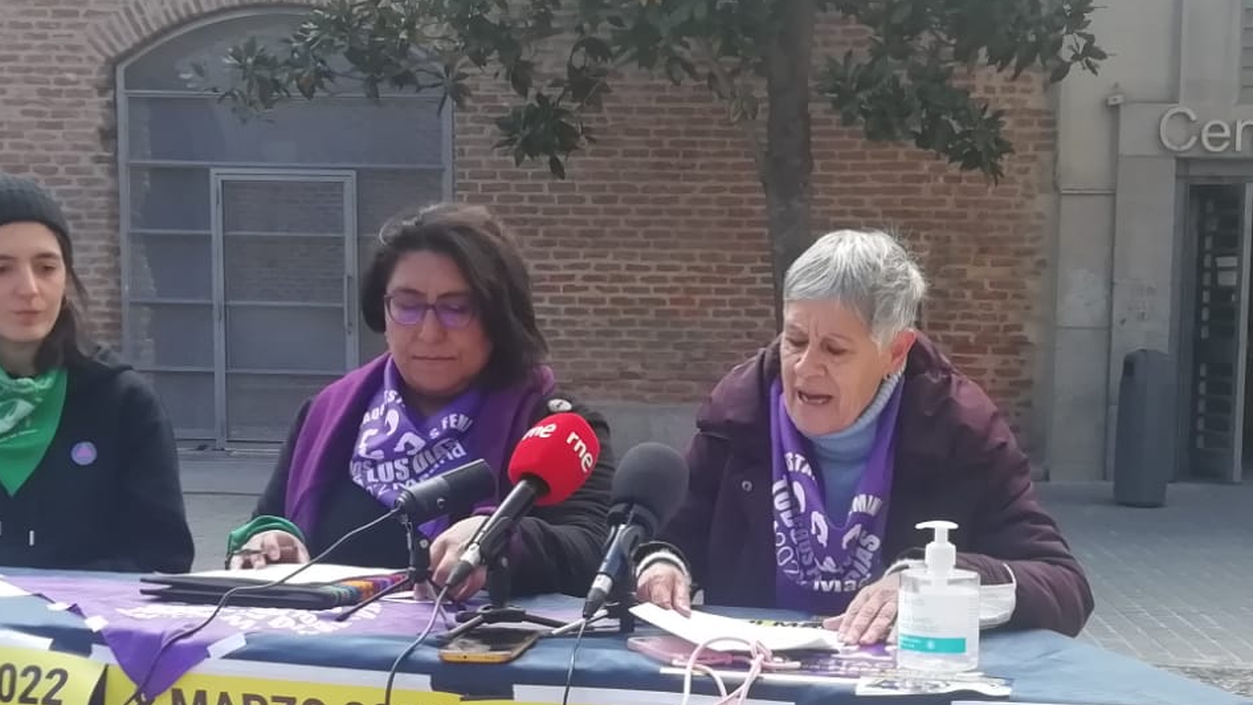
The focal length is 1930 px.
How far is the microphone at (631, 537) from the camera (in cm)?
337.7
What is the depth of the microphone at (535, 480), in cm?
349.4
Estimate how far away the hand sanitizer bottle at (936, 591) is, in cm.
293.4
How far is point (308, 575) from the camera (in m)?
3.539
